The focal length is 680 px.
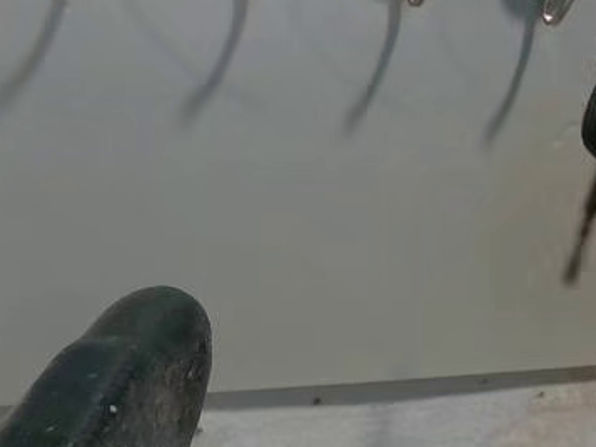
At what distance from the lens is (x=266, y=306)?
0.914 ft

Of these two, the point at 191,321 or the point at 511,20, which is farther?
the point at 511,20

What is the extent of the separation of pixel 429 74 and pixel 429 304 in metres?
0.099

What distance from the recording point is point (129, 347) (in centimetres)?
7.9

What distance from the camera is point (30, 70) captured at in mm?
248

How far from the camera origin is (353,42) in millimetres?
268

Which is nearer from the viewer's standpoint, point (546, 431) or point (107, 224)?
point (107, 224)

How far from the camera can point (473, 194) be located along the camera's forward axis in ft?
0.948

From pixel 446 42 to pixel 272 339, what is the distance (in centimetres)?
14.2

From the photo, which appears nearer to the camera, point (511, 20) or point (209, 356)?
point (209, 356)

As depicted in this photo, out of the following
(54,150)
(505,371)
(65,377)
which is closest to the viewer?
(65,377)

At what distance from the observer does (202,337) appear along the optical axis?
0.317ft

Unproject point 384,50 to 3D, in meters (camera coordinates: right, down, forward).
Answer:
(0.035, -0.068, 0.271)

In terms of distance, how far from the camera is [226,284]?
0.273m

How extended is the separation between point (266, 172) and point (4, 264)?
10.1 cm

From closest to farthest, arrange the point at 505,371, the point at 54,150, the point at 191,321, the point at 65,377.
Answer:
the point at 65,377 → the point at 191,321 → the point at 54,150 → the point at 505,371

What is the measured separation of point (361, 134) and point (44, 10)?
4.78 inches

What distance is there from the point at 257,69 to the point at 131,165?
60mm

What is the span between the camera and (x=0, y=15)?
0.799ft

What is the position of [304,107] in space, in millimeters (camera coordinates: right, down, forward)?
(4, -45, 268)

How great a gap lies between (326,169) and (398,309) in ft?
0.229

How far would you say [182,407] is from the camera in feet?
0.292

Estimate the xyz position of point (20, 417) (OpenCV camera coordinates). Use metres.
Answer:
(-0.027, 0.019, 0.068)
